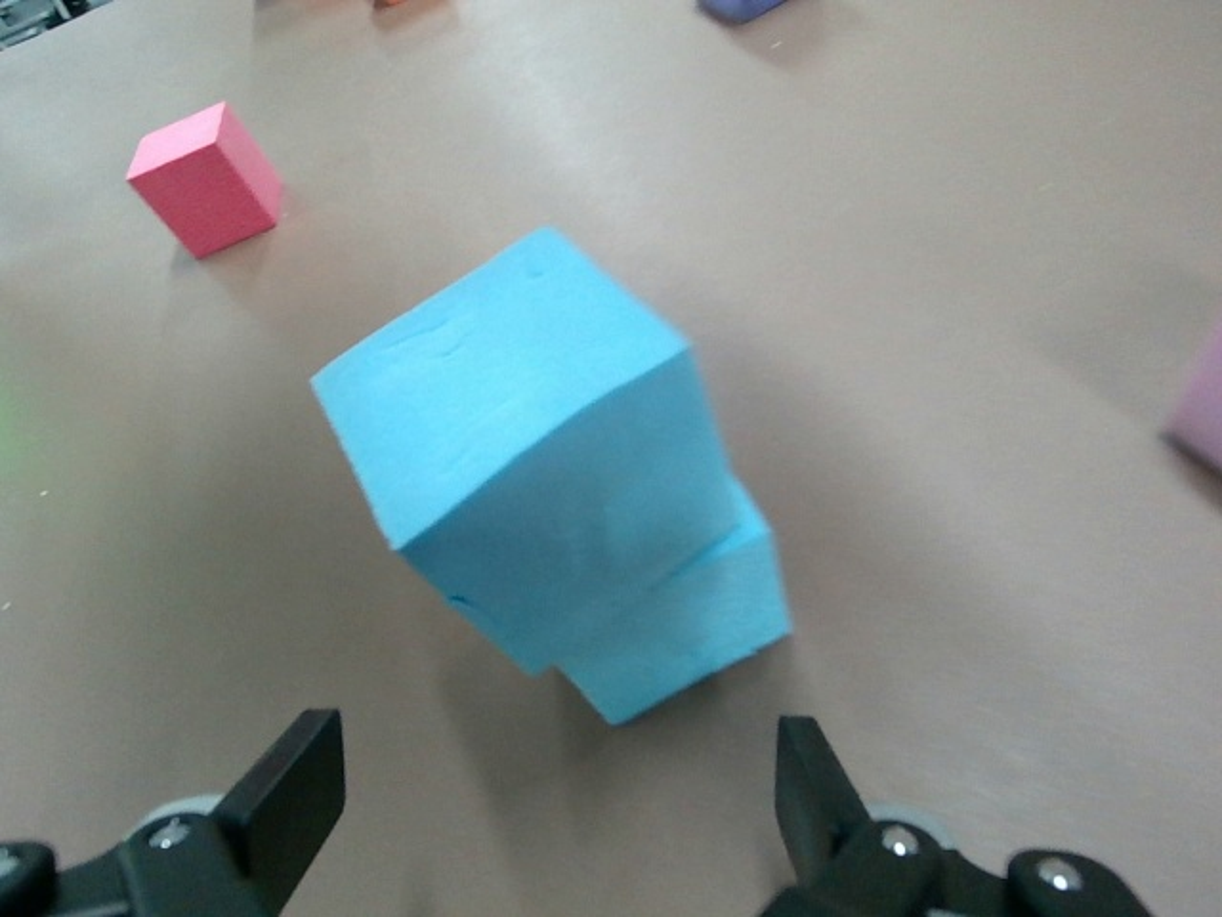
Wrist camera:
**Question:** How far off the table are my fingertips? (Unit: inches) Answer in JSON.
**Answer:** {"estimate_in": 2.2}

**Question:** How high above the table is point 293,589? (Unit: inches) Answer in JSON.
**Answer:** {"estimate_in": 0.0}

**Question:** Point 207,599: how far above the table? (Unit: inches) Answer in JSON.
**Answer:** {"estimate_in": 0.0}

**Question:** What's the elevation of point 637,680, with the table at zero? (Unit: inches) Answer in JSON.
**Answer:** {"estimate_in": 0.8}

